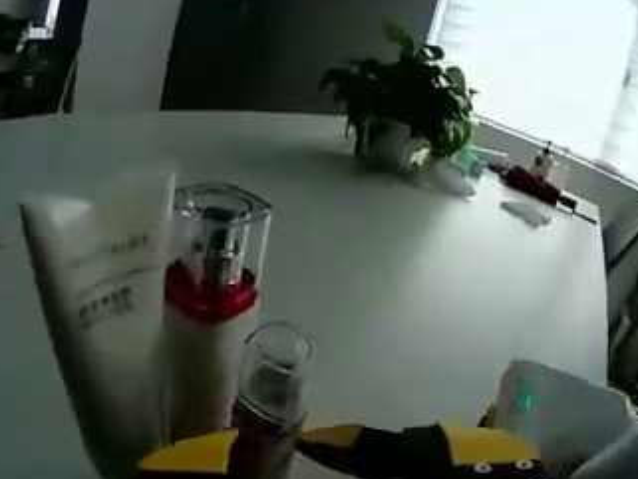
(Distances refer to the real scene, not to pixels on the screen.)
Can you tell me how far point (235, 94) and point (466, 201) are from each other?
2731mm

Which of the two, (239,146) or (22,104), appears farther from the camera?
(22,104)

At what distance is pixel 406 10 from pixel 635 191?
1.76 metres

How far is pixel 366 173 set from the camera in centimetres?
94.5

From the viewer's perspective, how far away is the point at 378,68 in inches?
37.84

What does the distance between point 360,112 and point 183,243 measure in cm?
87.9

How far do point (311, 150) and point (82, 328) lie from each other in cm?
95.0

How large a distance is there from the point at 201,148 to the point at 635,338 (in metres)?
1.96

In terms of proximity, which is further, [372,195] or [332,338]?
[372,195]

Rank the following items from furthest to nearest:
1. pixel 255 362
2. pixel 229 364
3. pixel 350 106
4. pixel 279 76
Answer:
pixel 279 76
pixel 350 106
pixel 229 364
pixel 255 362

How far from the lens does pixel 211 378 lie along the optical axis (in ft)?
0.60

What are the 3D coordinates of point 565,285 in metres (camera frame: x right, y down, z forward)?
(0.418, 0.079, 0.624)

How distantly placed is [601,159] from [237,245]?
7.930ft

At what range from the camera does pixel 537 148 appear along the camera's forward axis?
6.856 ft

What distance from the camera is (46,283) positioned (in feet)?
0.36

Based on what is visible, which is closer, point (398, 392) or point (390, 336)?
point (398, 392)

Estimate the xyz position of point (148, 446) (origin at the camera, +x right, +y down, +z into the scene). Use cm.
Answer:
(-8.2, 9.7, 16.9)

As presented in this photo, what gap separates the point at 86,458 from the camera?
7.89 inches

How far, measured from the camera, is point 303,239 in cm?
55.0

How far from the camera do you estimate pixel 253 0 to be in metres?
2.95

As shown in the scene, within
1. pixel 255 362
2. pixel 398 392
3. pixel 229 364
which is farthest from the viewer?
pixel 398 392

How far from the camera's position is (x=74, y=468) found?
7.52 inches

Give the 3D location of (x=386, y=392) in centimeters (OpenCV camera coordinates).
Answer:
(5.4, 12.4, 32.2)
